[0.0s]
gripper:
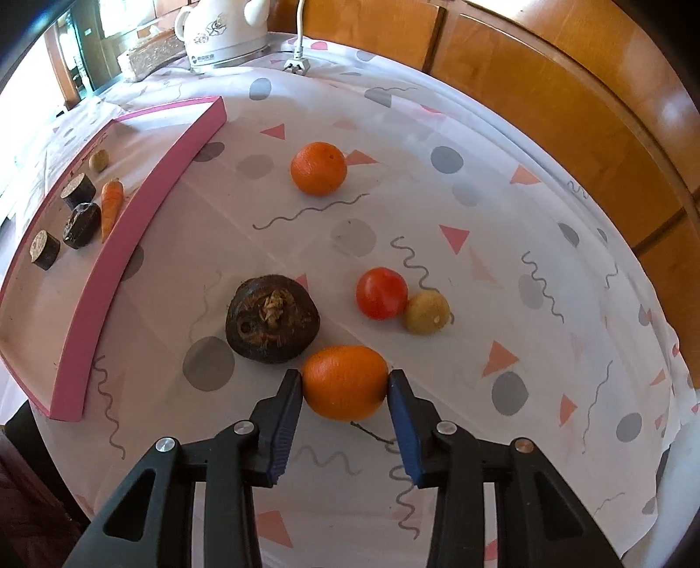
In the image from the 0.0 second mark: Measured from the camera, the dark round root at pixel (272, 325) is 12.3 cm away.
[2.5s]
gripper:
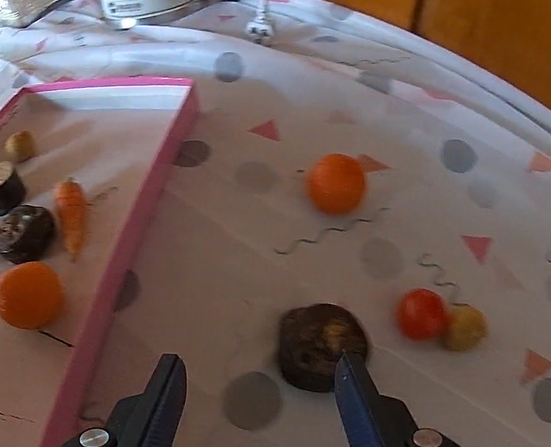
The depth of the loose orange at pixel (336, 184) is 24.0 cm.
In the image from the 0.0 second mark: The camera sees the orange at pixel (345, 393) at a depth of 10.7 cm.
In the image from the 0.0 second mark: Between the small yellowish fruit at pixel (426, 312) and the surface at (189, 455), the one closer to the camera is the surface at (189, 455).
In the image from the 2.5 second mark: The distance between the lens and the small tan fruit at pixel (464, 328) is 19.5 cm.
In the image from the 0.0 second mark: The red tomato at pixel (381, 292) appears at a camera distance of 14.2 cm.
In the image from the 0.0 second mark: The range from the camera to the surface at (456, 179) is 20.7 cm.
